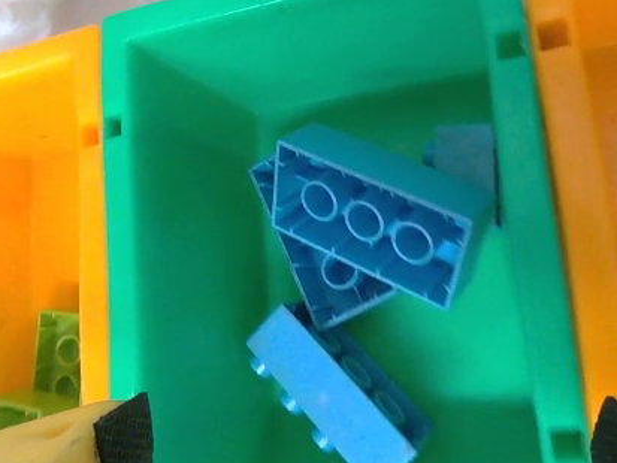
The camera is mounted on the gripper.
pixel x=91, y=351 depth value ... 17.3 cm
pixel x=613, y=368 camera depth ... 12.3 cm
pixel x=118, y=221 depth estimate ... 17.2 cm
pixel x=8, y=69 / pixel x=569, y=145 distance ... 17.4 cm
straight-line distance pixel x=91, y=351 to pixel x=232, y=451 ... 5.8 cm
depth to pixel x=232, y=451 ... 19.8 cm
pixel x=569, y=145 depth from viewpoint ... 12.8 cm
